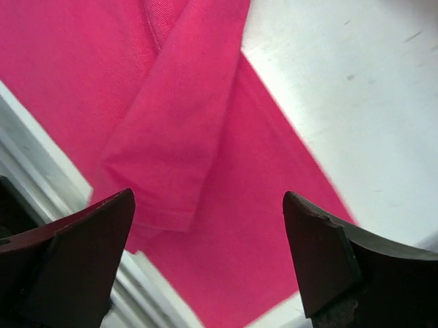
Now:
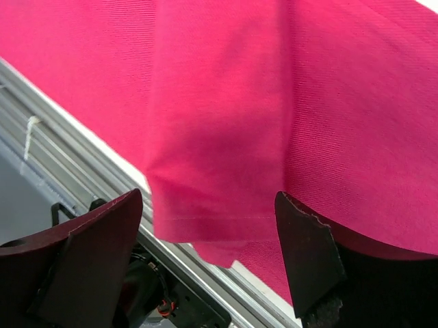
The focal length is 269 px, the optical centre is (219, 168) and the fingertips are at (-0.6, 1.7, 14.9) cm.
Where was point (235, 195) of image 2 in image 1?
[166, 197]
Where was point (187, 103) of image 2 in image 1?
[158, 125]
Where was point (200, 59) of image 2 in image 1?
[177, 103]
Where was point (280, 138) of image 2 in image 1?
[208, 166]
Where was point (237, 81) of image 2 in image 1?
[194, 124]
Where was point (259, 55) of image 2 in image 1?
[211, 113]
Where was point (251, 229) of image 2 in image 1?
[170, 223]
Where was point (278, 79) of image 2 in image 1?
[217, 131]
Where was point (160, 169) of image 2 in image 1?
[115, 164]
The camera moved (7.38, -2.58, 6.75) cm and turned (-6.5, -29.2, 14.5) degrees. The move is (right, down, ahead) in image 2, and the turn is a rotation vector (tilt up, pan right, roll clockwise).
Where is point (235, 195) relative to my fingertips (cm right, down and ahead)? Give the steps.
Match in image 1: (166, 197)
Lens distortion: small
With the camera's turn undone = (166, 197) rotated by (6.5, 29.2, -14.5) degrees = (311, 161)
Disparity in x = 311 - 235 = 76 px
Pixels from centre = 311 - 219 = 92 px
Depth = (focal length * move right - pixels from centre * move ahead) / disparity = (269 * 7.38 - 92 * 6.75) / 76 = (1985.22 - 621) / 76 = 1364.22 / 76 = 18.0 cm
Right of the camera = (x - centre x) * depth / focal length = (235 - 219) * 18.0 / 269 = 1.1 cm
Down from the camera = (y - centre y) * depth / focal length = (195 - 168) * 18.0 / 269 = 1.8 cm
From the fingertips = (right, down, depth) - fingertips = (1.1, 1.8, 18.0) - (-0.6, 1.7, 14.9) = (1.7, 0.1, 3.1) cm
Between the fingers? no
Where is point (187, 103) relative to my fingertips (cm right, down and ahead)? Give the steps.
Match in image 1: (158, 125)
Lens distortion: small
With the camera's turn undone = (158, 125) rotated by (6.5, 29.2, -14.5) degrees = (284, 92)
Disparity in x = 284 - 187 = 97 px
Pixels from centre = 284 - 219 = 65 px
Depth = (focal length * move right - pixels from centre * move ahead) / disparity = (269 * 7.38 - 65 * 6.75) / 97 = (1985.22 - 438.75) / 97 = 1546.47 / 97 = 15.9 cm
Right of the camera = (x - centre x) * depth / focal length = (187 - 219) * 15.9 / 269 = -1.9 cm
Down from the camera = (y - centre y) * depth / focal length = (103 - 168) * 15.9 / 269 = -3.8 cm
From the fingertips = (right, down, depth) - fingertips = (-1.9, -3.8, 15.9) - (-0.6, 1.7, 14.9) = (-1.3, -5.5, 1.0) cm
Between the fingers? no
